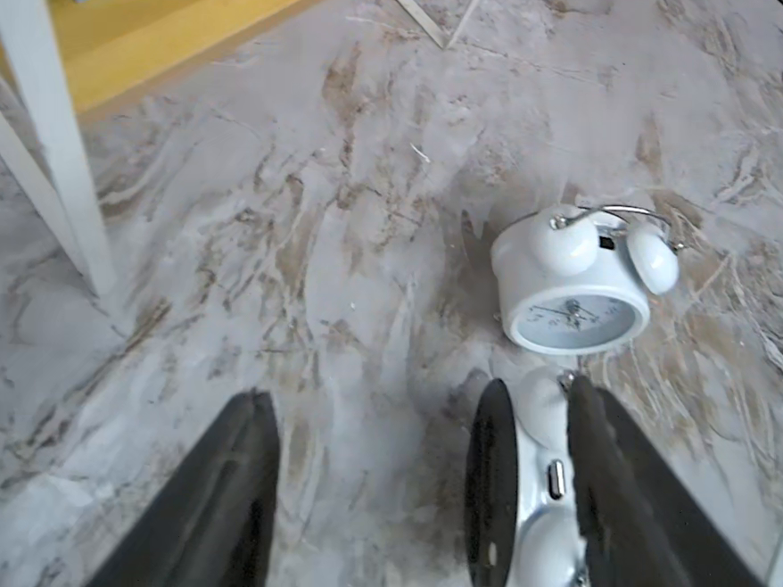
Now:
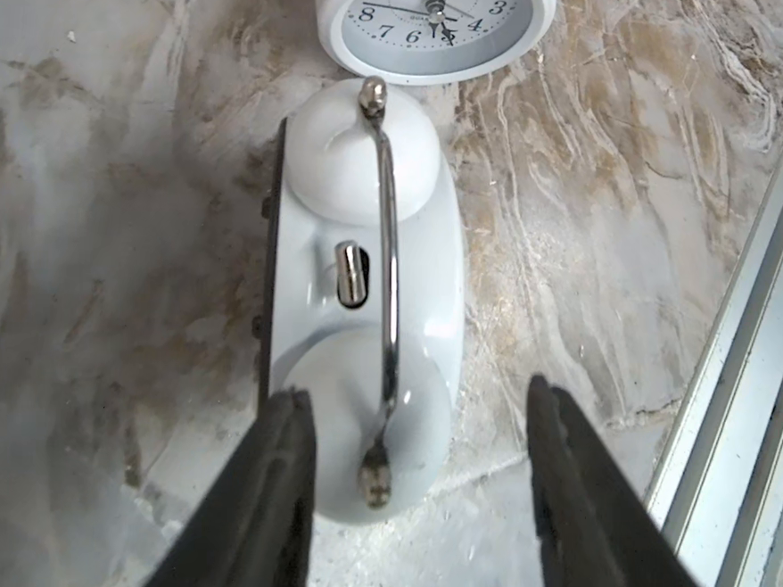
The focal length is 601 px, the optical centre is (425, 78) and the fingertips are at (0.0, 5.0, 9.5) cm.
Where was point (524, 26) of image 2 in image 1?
[627, 326]
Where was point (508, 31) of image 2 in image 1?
[615, 326]
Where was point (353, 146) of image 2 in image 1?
[557, 406]
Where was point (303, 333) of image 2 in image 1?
[531, 510]
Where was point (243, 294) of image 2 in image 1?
[446, 493]
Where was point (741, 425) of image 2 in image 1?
out of view
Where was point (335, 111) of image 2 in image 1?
[546, 385]
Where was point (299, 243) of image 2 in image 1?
[528, 457]
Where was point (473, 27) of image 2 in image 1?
[592, 320]
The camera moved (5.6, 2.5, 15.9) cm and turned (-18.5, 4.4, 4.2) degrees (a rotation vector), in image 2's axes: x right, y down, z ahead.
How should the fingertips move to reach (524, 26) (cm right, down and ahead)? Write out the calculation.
In image 1: (627, 326)
Lens distortion: small, but non-square pixels can throw off triangulation
Estimated depth ~ 20.5 cm
Right of the camera = (x - centre x) * depth / focal length = (524 - 425) * 20.5 / 601 = 3.4 cm
Down from the camera = (y - centre y) * depth / focal length = (26 - 78) * 20.5 / 601 = -1.8 cm
From the fingertips = (right, down, depth) - fingertips = (3.4, -1.8, 20.5) - (0.0, 5.0, 9.5) = (3.4, -6.8, 11.0) cm
Between the fingers? no
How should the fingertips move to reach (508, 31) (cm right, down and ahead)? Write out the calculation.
In image 1: (615, 326)
Lens distortion: small, but non-square pixels can throw off triangulation
Estimated depth ~ 21.1 cm
Right of the camera ~ 2.9 cm
Down from the camera ~ -1.5 cm
From the fingertips = (right, down, depth) - fingertips = (2.9, -1.5, 21.1) - (0.0, 5.0, 9.5) = (2.9, -6.5, 11.6) cm
Between the fingers? no
